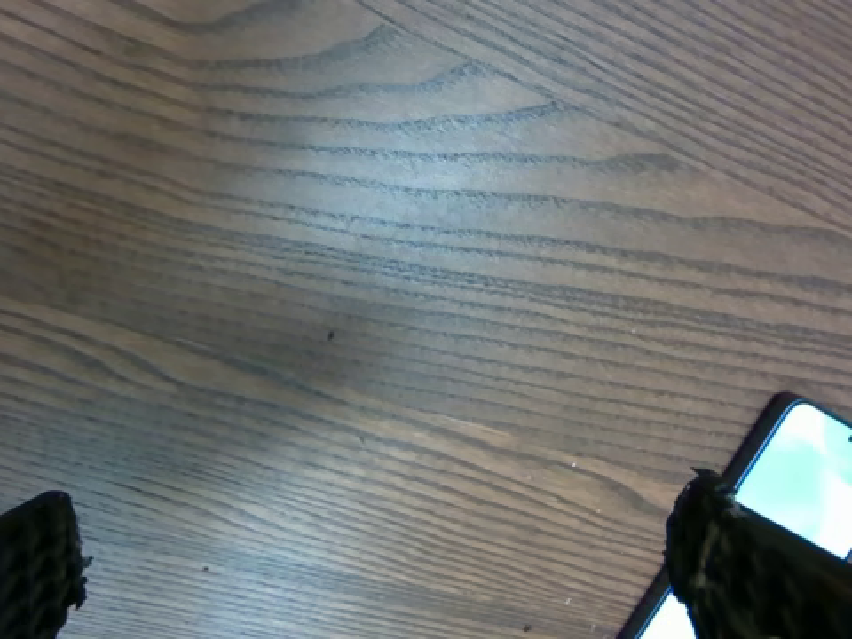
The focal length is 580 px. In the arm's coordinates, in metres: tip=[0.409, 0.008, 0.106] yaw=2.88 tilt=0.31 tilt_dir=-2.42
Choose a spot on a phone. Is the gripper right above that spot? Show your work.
Phone: pixel (813, 473)
Spot straight below the gripper: (303, 352)
Offset right in the image ~ 0.215 m
Offset up in the image ~ -0.058 m
Image right, in the arm's axes = (cos(yaw), sin(yaw)) = (cos(2.88), sin(2.88)) = (-0.966, 0.259)
Image up, in the arm's axes = (-sin(yaw), cos(yaw)) = (-0.259, -0.966)
Move = offset right * image right + offset up * image up = 0.215 * (-0.966, 0.259) + (-0.058) * (-0.259, -0.966) = (-0.193, 0.112) m
Target = tip + move = (0.409, 0.008) + (-0.193, 0.112) = (0.216, 0.120) m
Distance to move = sqrt((-0.193)**2 + 0.112**2) = 0.223 m
Lined up (within 0.02 m)? 0.223 >= 0.02, so no
